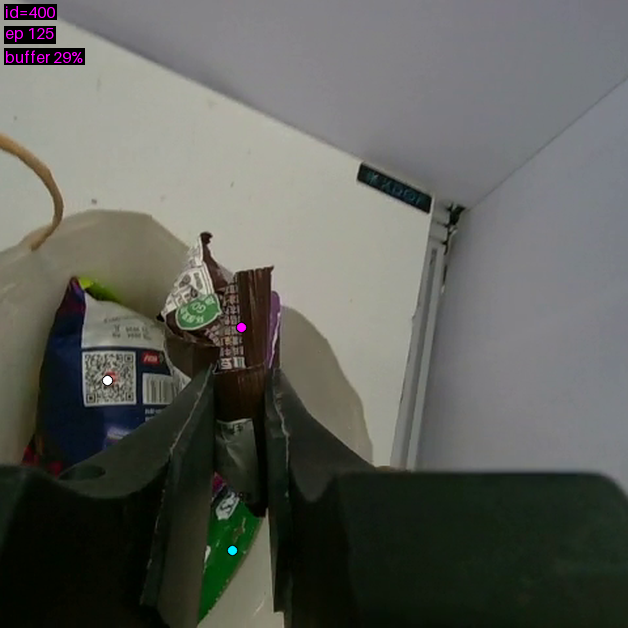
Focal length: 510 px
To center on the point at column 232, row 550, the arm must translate left.
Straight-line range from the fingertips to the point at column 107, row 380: 17.8 centimeters.
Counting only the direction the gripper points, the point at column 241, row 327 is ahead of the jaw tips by 1.2 centimeters.
